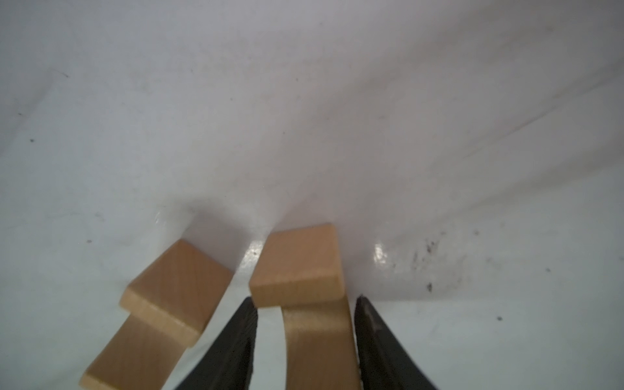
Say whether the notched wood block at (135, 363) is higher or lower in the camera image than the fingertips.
In the camera image, the notched wood block at (135, 363) appears lower than the fingertips.
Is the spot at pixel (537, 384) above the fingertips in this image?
No.
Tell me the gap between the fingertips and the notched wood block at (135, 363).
The gap is 74 millimetres.
